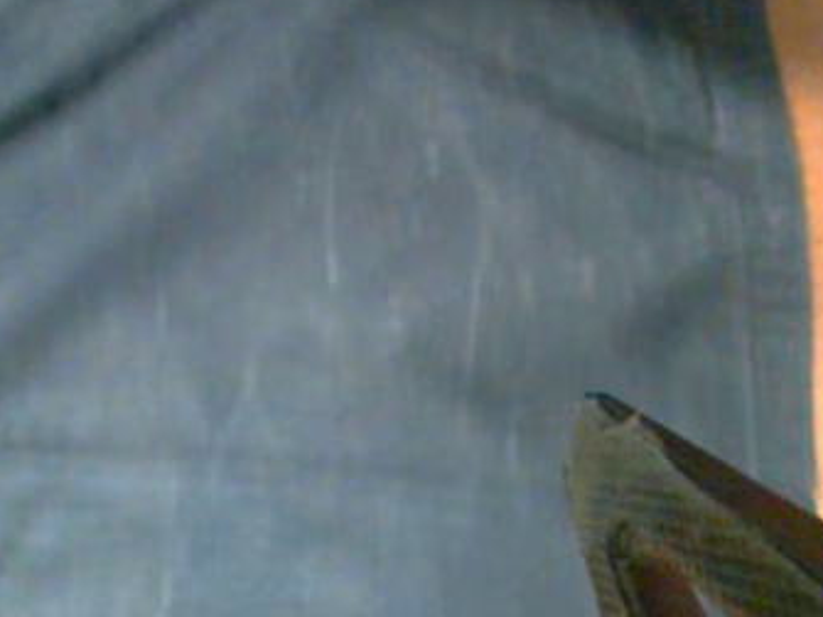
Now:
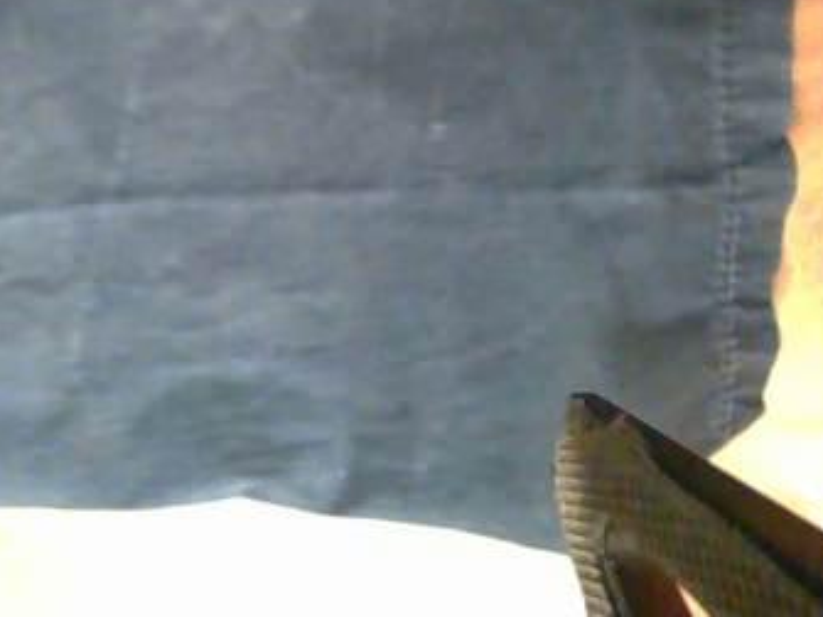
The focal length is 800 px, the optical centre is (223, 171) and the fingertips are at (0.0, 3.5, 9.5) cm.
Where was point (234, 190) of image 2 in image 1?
[329, 465]
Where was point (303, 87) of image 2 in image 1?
[398, 387]
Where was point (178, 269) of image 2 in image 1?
[269, 526]
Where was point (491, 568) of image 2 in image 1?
out of view
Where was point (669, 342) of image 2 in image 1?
out of view
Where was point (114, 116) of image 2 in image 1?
[231, 390]
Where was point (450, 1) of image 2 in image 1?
[527, 341]
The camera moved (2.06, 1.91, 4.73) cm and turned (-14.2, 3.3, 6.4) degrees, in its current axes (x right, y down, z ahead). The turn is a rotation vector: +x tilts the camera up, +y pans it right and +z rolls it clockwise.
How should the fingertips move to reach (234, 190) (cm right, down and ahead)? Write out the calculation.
Same point in image 1: (329, 465)
Lens distortion: small
With the camera's turn undone = (329, 465) rotated by (14.2, -3.3, -6.4) degrees = (297, 244)
Disparity in x = 297 - 234 = 63 px
Pixels from centre = 297 - 223 = 74 px
Depth = (focal length * move right - pixels from centre * move ahead) / disparity = (800 * 2.06 - 74 * 4.73) / 63 = (1648 - 350.02) / 63 = 1297.98 / 63 = 20.6 cm
Right of the camera = (x - centre x) * depth / focal length = (234 - 223) * 20.6 / 800 = 0.3 cm
Down from the camera = (y - centre y) * depth / focal length = (190 - 171) * 20.6 / 800 = 0.5 cm
From the fingertips = (right, down, depth) - fingertips = (0.3, 0.5, 20.6) - (0.0, 3.5, 9.5) = (0.3, -3.0, 11.1) cm
Is that point where the fingertips would close? no
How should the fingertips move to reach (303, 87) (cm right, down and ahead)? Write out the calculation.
Same point in image 1: (398, 387)
Lens distortion: small
With the camera's turn undone = (398, 387) rotated by (14.2, -3.3, -6.4) degrees = (357, 166)
Disparity in y = 166 - 87 = 79 px
Pixels from centre = 166 - 171 = -5 px
Depth = (focal length * move down - pixels from centre * move ahead) / disparity = (800 * 1.91 - (-5) * 4.73) / 79 = (1528 - (-23.65)) / 79 = 1551.65 / 79 = 19.6 cm
Right of the camera = (x - centre x) * depth / focal length = (303 - 223) * 19.6 / 800 = 2.0 cm
Down from the camera = (y - centre y) * depth / focal length = (87 - 171) * 19.6 / 800 = -2.1 cm
From the fingertips = (right, down, depth) - fingertips = (2.0, -2.1, 19.6) - (0.0, 3.5, 9.5) = (2.0, -5.6, 10.1) cm
Is that point where the fingertips would close? no
